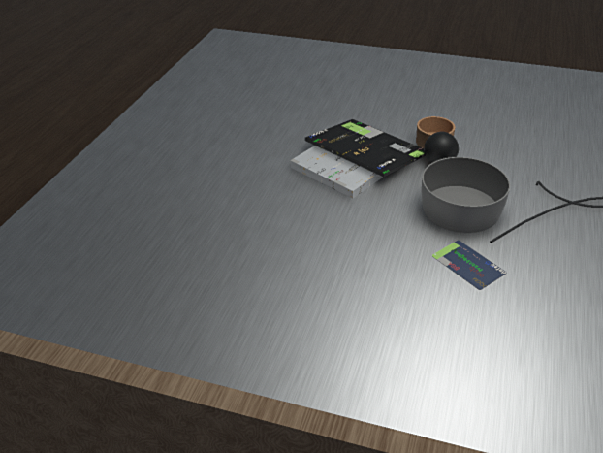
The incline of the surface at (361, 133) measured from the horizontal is 9°.
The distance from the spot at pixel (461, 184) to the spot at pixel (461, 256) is 16.5 cm.
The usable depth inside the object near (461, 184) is 4.9 cm.
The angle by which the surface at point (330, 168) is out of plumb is 90°.
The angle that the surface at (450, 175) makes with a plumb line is 7°.
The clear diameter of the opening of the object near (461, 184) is 12.1 cm.
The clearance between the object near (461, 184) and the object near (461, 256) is 1.9 cm.
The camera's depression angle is 39°.
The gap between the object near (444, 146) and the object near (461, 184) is 3.4 cm.
